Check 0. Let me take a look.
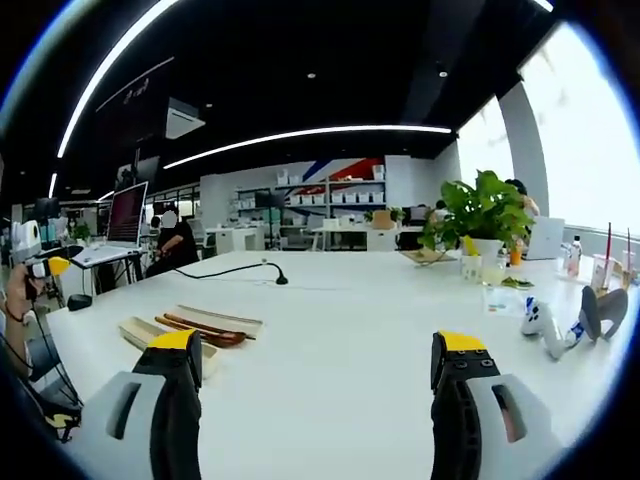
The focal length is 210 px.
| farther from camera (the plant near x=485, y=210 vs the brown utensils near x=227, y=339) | The plant. |
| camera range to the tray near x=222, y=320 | 377 millimeters. |
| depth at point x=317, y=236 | 3405 millimeters. |
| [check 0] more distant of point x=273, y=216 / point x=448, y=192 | Point x=273, y=216. |
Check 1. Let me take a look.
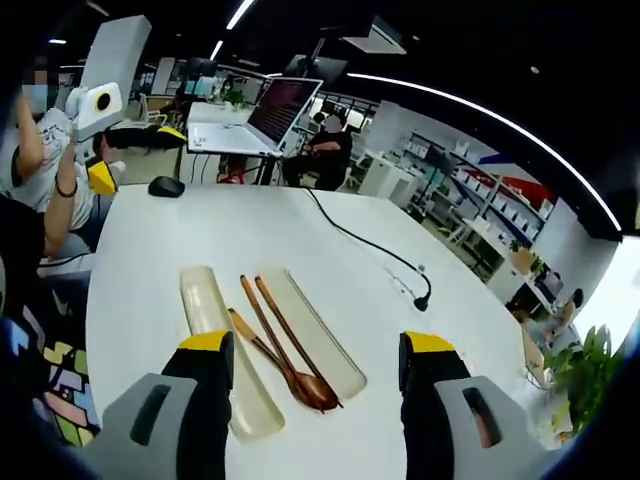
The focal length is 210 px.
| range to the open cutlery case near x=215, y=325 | 233 millimeters. |
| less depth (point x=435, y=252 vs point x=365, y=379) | Point x=365, y=379. |
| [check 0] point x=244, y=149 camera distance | 4684 millimeters. |
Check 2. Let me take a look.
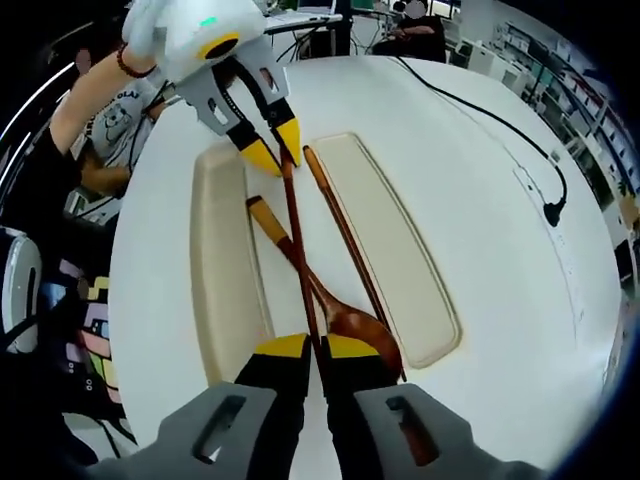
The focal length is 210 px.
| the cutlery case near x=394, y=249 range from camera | 159 millimeters. |
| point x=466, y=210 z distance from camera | 171 millimeters. |
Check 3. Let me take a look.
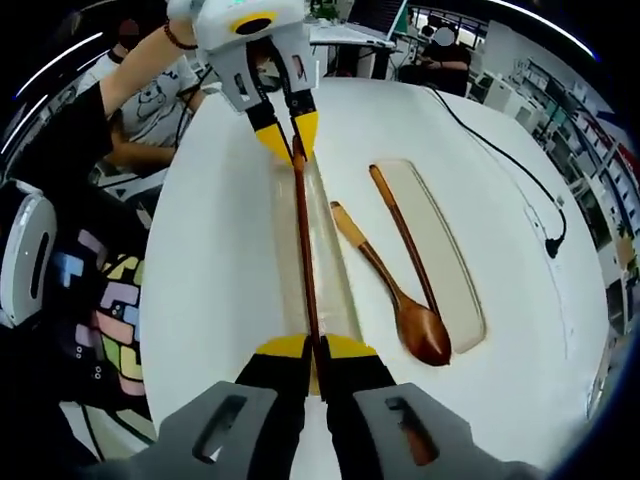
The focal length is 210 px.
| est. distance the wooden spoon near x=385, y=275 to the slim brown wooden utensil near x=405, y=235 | 51 millimeters. |
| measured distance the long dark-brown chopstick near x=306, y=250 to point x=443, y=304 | 137 millimeters. |
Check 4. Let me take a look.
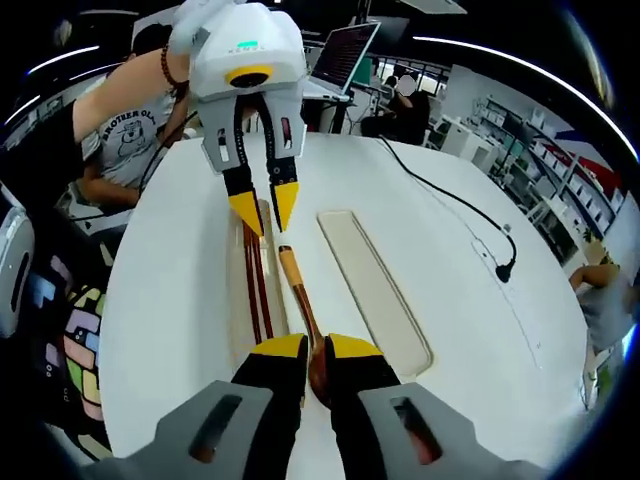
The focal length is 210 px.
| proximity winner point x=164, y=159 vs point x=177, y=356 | Point x=177, y=356. |
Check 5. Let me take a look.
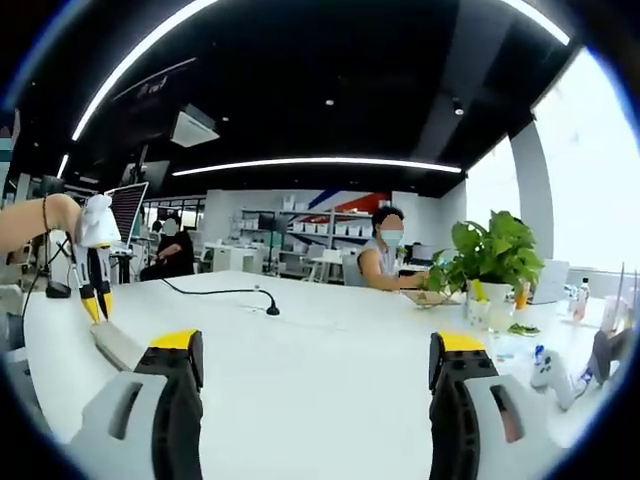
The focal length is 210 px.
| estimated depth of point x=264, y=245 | 4654 millimeters. |
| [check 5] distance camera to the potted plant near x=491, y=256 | 484 millimeters. |
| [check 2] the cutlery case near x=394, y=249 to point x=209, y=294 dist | 153 millimeters. |
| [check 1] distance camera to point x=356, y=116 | 5276 millimeters. |
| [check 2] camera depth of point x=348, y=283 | 150 millimeters. |
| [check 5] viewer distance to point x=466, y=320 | 523 millimeters. |
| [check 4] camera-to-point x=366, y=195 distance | 351 millimeters. |
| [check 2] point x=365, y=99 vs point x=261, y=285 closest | Point x=261, y=285. |
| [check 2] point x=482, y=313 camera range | 129 millimeters. |
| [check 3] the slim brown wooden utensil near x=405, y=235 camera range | 199 millimeters. |
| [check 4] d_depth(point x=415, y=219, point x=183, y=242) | 108 millimeters. |
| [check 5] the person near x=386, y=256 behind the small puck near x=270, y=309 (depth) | 702 millimeters. |
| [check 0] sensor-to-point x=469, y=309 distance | 361 millimeters. |
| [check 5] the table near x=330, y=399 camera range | 221 millimeters. |
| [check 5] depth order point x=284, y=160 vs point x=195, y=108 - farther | Point x=284, y=160. |
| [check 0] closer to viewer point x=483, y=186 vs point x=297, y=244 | Point x=483, y=186. |
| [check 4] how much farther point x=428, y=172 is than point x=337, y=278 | 270 millimeters. |
